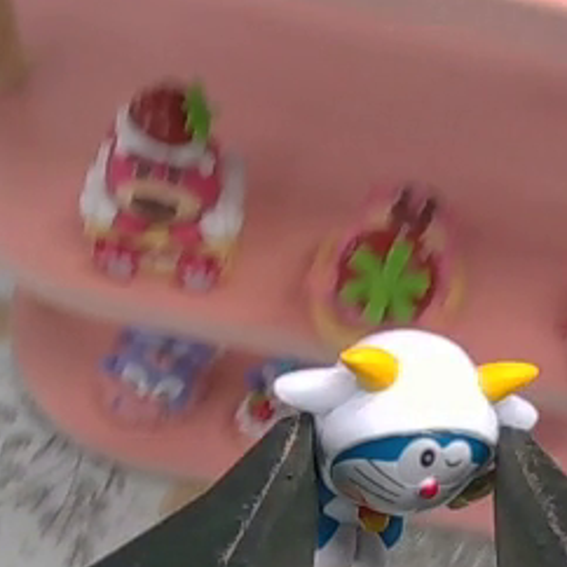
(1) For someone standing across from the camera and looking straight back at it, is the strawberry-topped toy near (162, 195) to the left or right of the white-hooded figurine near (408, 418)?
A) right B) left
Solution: A)
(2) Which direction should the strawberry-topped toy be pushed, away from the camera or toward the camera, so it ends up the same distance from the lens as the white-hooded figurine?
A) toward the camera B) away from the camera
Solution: A)
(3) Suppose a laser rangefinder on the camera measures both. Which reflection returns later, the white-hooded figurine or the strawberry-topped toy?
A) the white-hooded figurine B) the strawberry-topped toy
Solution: B)
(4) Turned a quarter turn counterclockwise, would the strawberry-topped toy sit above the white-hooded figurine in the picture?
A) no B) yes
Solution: A)
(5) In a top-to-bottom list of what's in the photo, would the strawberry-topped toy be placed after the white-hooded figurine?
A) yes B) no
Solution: B)
